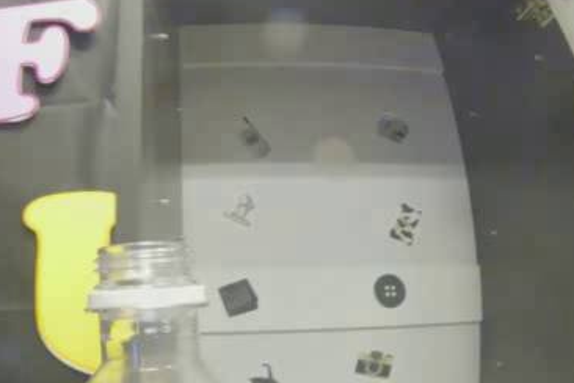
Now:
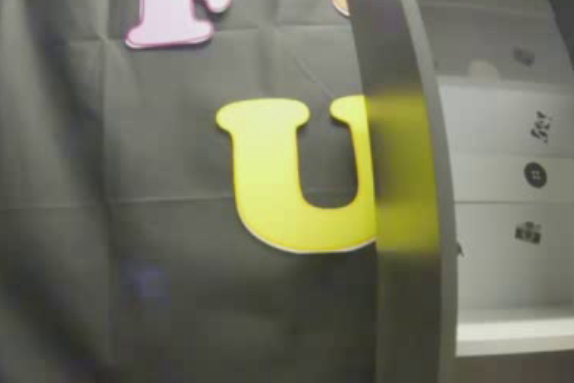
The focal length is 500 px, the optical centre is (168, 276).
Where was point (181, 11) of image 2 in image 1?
[7, 83]
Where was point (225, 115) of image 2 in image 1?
[33, 211]
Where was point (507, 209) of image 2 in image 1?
[346, 337]
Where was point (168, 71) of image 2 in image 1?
out of view
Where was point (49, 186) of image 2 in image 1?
out of view
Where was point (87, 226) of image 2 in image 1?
out of view
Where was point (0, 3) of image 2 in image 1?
out of view
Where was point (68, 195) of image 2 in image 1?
out of view
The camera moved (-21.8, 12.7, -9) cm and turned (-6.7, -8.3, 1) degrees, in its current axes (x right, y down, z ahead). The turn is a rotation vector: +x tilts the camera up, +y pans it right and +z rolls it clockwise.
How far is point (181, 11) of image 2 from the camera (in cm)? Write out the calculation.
In image 1: (7, 83)
Lens distortion: too large to triangulate
Estimated depth ≈ 94.0 cm
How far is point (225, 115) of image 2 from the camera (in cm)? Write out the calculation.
In image 1: (33, 211)
Lens distortion: too large to triangulate
Estimated depth ≈ 88.9 cm
